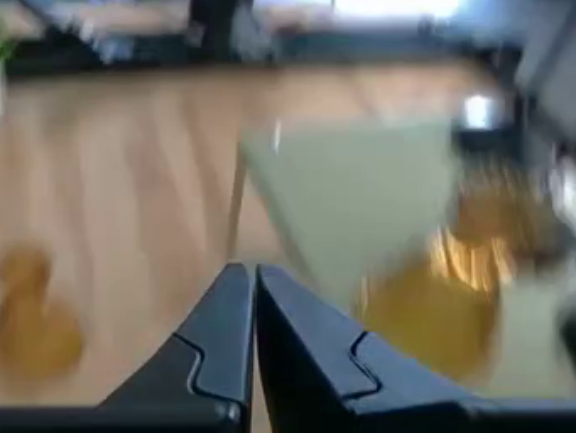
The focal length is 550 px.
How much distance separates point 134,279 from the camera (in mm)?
432

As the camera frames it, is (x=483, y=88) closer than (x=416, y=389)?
No

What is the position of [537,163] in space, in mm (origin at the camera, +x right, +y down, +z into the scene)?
(162, -35, 385)

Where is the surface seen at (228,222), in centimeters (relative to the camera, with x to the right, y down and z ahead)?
(-5.3, 0.5, 48.5)

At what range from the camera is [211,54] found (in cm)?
65.6

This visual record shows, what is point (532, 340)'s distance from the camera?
11.58 inches

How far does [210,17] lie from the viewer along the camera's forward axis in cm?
61.7

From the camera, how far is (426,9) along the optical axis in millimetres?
841

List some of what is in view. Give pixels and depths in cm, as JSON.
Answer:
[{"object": "lone amber holder", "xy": [34, 313], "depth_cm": 34.6}]

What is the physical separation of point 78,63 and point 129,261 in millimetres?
285

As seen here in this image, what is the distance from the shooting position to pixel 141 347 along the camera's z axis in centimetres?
39.4

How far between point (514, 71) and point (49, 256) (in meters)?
0.633

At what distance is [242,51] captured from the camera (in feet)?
2.180

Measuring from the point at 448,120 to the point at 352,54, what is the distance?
0.352 metres

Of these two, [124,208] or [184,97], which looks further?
[184,97]

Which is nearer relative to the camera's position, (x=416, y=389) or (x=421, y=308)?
(x=416, y=389)

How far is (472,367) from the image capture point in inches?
10.77

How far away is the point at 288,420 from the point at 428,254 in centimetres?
19.4
